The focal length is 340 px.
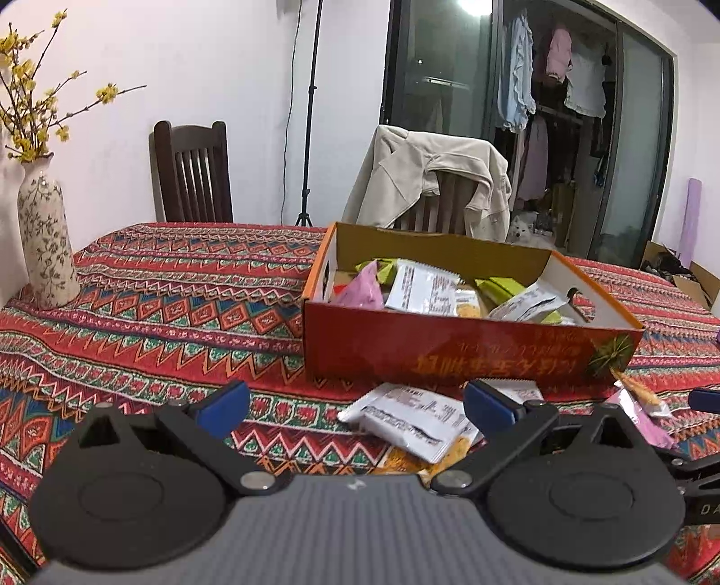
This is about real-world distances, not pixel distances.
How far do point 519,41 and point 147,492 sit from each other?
293.7cm

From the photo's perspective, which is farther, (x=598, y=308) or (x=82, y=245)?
(x=82, y=245)

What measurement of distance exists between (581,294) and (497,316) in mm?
153

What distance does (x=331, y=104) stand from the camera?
5.094ft

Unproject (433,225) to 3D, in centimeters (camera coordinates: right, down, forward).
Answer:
(27.5, -27.1, 118.3)

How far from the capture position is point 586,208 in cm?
296.1

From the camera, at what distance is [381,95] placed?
1612mm

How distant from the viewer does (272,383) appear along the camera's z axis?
0.255 metres

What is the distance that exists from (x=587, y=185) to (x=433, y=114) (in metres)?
2.445

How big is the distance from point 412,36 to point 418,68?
216mm

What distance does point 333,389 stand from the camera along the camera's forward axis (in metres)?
0.256

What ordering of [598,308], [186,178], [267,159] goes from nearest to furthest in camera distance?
[598,308]
[186,178]
[267,159]

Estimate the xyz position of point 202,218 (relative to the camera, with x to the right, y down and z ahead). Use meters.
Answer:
(-0.463, -0.243, 0.910)

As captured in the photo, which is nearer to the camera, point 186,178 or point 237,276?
point 237,276

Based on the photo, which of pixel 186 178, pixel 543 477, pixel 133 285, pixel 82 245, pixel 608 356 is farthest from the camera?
pixel 186 178

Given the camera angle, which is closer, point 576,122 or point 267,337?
point 267,337

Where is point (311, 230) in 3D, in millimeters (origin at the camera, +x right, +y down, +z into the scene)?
(-87, -129, 618)

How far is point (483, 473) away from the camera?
6.0cm

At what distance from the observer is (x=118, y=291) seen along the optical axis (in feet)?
1.165

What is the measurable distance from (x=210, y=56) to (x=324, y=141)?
2.973 ft

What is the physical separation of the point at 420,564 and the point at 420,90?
2124 mm

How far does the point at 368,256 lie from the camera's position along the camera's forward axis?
17.71 inches

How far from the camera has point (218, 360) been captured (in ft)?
0.889
